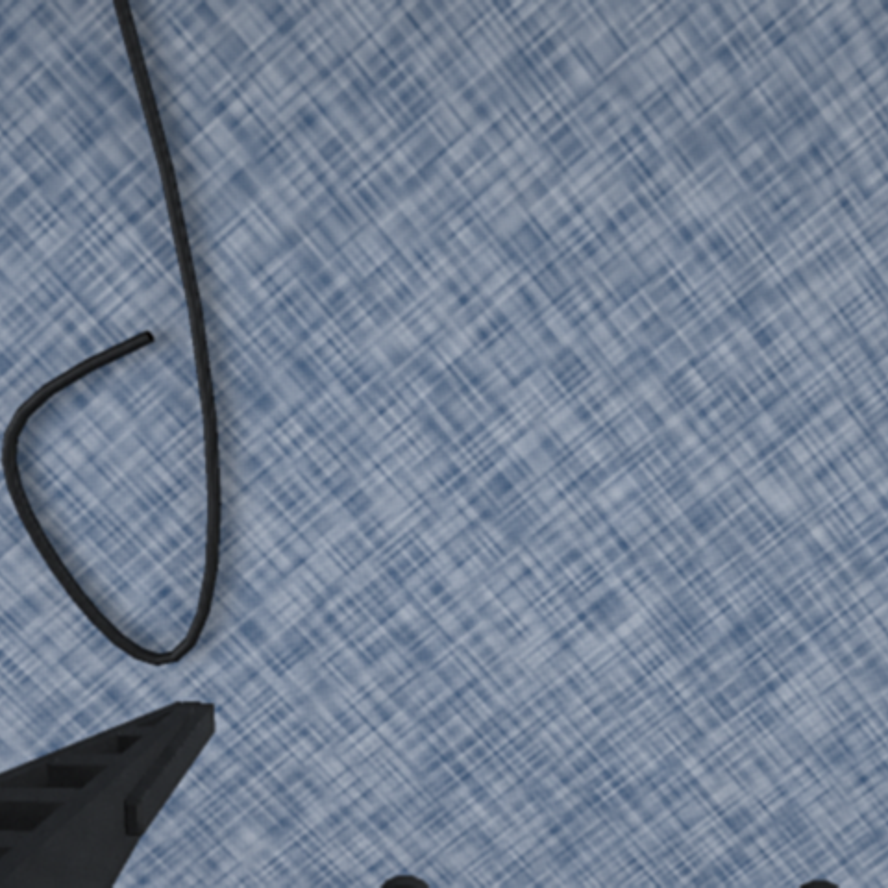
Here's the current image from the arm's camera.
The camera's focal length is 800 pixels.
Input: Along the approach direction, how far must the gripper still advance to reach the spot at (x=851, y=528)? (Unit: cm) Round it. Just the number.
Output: 21
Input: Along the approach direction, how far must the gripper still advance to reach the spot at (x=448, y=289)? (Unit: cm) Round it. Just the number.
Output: 20
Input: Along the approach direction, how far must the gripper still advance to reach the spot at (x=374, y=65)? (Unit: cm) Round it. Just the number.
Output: 20
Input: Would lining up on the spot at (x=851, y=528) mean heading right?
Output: yes
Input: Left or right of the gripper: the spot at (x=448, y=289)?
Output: left
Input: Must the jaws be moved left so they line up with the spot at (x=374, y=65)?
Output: yes
